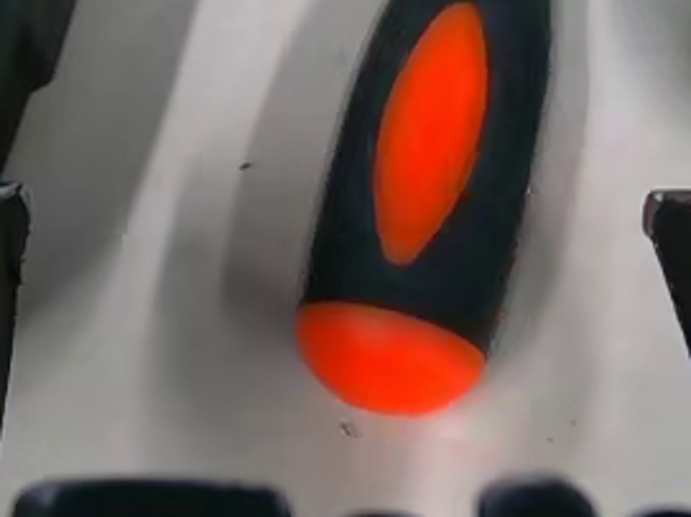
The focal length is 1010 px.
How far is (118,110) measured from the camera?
0.140 metres

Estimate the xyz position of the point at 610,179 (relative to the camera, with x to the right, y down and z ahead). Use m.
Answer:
(0.035, -0.011, 0.138)

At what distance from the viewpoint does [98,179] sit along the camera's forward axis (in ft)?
0.445

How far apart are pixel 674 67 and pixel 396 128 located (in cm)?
4.5

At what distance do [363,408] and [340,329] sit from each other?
0.042 feet

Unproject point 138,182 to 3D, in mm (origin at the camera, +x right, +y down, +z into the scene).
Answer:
(-28, -10, 136)

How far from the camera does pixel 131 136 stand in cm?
13.8

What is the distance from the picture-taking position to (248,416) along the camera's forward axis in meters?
0.125

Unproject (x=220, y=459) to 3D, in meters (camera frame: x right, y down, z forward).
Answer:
(-0.015, 0.024, 0.124)

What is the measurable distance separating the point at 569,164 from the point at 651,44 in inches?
0.90

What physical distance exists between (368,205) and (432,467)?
3.3 centimetres

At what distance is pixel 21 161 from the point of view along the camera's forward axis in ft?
0.450

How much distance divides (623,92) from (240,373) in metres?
0.066

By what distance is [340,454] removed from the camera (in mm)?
124

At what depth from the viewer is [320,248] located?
0.125 m

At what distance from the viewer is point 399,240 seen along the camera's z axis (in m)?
0.120

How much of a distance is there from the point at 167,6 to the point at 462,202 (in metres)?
0.056

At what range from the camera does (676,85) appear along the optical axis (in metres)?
0.143
